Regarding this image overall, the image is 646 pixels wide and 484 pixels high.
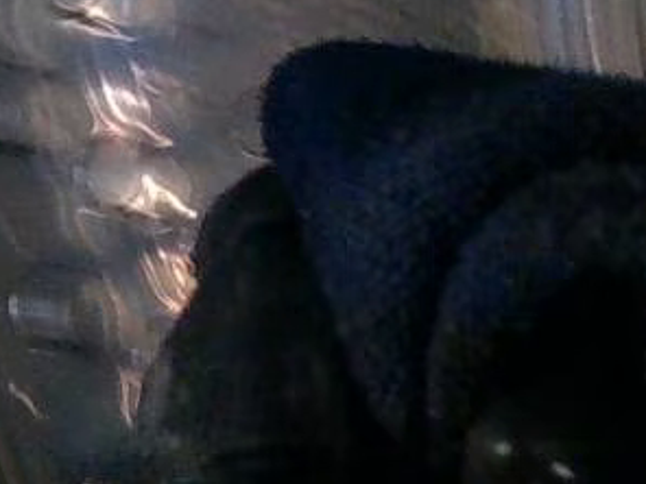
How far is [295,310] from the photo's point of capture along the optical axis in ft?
0.200

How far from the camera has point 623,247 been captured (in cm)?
5.6

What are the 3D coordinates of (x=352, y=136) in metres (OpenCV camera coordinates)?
(0.002, -0.007, 0.062)

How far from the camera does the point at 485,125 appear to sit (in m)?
0.058

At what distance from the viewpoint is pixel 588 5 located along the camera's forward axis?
16.44 inches

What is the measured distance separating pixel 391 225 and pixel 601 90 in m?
0.016

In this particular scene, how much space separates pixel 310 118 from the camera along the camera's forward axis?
0.067 m

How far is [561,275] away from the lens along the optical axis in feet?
0.184

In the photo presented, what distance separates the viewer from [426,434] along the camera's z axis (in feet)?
0.200

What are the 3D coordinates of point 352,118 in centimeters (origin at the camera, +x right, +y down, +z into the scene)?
(0.2, -0.9, 6.3)

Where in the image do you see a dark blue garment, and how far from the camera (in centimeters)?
(575, 275), 5.6 centimeters

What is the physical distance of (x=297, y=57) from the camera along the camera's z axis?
0.078 meters

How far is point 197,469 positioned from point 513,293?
0.079 ft
